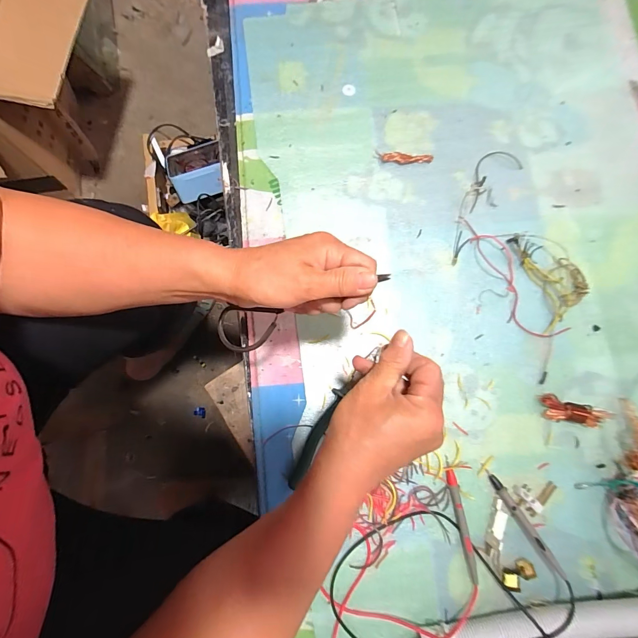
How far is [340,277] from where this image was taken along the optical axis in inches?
10.25

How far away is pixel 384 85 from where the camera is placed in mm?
530

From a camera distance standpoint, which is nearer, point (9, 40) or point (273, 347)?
point (273, 347)

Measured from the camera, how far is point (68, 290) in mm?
270

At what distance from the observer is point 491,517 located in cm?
41.7

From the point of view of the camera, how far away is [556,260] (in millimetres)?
469

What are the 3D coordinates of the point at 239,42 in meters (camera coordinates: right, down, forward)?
(-0.128, -0.445, 0.547)

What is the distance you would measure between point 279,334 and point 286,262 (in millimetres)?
215

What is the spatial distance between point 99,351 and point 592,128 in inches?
29.80

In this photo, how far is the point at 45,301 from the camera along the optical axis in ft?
0.902

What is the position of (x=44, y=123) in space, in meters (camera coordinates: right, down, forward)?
(-0.529, -0.377, 0.655)

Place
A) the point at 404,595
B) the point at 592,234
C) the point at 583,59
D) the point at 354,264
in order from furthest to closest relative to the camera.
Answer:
1. the point at 583,59
2. the point at 592,234
3. the point at 404,595
4. the point at 354,264

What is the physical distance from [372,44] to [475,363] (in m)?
0.524

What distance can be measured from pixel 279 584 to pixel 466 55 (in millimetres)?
721

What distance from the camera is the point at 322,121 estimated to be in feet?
1.697

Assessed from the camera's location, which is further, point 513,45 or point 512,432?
point 513,45

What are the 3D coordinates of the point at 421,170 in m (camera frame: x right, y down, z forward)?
(0.152, -0.220, 0.503)

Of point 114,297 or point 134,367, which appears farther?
point 134,367

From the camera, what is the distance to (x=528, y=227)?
48.3 cm

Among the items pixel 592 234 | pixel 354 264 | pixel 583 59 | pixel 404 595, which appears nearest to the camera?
pixel 354 264

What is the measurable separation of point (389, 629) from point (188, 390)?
52.7 centimetres

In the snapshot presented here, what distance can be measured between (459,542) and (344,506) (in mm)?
279

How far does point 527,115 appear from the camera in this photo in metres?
0.522
